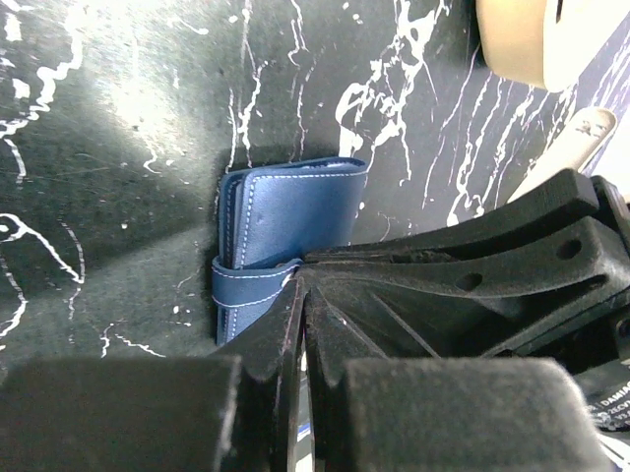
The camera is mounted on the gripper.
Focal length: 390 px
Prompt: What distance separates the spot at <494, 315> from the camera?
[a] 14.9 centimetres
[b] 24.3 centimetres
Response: a

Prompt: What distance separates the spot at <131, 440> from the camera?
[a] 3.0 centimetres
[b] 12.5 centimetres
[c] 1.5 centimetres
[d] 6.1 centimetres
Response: a

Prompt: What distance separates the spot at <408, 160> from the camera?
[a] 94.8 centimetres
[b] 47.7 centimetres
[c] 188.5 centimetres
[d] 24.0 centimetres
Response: d

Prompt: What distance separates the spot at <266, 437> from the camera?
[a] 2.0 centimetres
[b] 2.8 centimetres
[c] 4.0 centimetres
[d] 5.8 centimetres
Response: d

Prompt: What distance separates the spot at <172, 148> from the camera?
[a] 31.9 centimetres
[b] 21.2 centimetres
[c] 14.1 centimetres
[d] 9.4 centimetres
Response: c

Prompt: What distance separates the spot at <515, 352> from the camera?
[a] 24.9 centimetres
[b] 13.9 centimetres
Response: b

